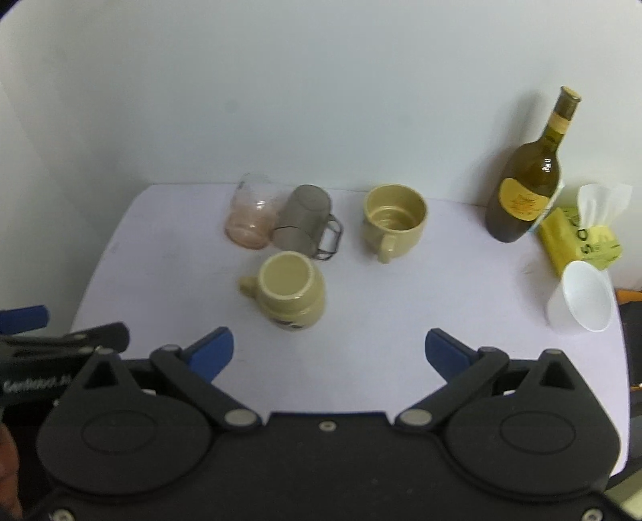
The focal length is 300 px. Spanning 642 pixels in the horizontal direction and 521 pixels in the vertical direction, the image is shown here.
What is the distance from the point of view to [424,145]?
0.429 meters

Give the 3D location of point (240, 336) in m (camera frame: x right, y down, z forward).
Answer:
(-0.122, 0.089, 0.396)

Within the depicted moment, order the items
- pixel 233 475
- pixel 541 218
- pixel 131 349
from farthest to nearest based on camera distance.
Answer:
pixel 541 218 > pixel 131 349 > pixel 233 475

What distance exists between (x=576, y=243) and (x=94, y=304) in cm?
87.9

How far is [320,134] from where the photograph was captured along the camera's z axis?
41.9cm

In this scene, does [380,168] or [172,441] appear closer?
[172,441]

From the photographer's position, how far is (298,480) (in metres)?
0.041

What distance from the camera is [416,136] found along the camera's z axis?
0.415 metres

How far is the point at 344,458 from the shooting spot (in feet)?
0.154

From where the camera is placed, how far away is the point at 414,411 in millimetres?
60

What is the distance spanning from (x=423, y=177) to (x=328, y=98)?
216 millimetres

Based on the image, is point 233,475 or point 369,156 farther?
point 369,156

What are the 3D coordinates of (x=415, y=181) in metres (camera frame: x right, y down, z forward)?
(0.151, -0.159, 0.493)

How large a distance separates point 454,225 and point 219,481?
52.8cm

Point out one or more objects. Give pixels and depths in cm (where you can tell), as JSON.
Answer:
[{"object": "white plastic cup", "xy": [582, 297], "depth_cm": 36.5}, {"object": "dark wine bottle", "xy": [526, 176], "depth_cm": 35.1}, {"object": "yellow tissue pack", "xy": [578, 237], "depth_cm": 39.8}, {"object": "smoky grey cup", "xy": [305, 223], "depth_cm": 43.2}, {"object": "clear pinkish glass", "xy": [251, 217]}]

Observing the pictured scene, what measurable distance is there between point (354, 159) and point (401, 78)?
157 mm

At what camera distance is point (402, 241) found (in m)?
0.405

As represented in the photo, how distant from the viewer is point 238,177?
0.478m
